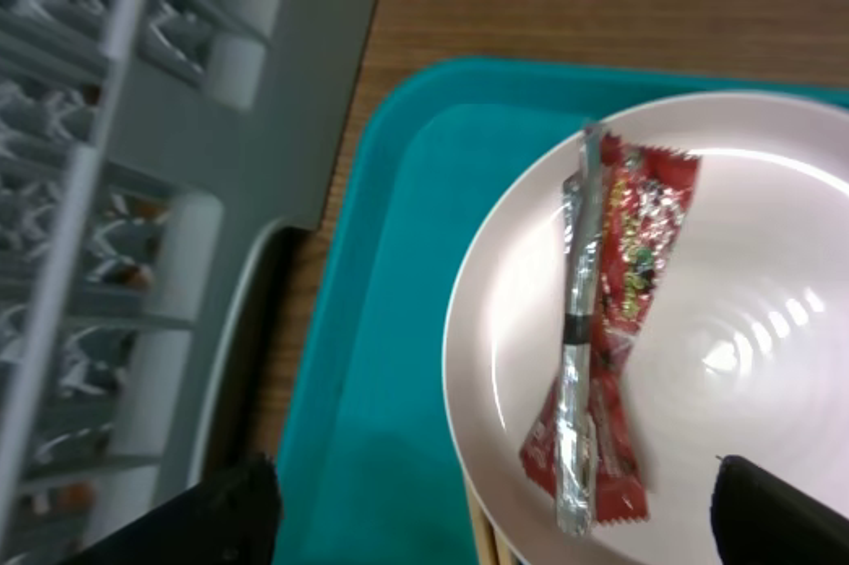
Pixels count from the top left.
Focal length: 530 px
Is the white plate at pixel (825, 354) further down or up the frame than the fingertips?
up

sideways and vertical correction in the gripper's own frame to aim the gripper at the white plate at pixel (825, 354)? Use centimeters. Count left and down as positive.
(-11.3, 2.3)

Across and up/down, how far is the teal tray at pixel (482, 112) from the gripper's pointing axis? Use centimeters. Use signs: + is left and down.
(0.6, -4.6)

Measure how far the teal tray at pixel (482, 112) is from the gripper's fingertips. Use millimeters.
179

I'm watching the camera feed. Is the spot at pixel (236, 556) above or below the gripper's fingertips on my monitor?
below

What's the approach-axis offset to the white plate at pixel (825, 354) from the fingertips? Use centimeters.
8.2

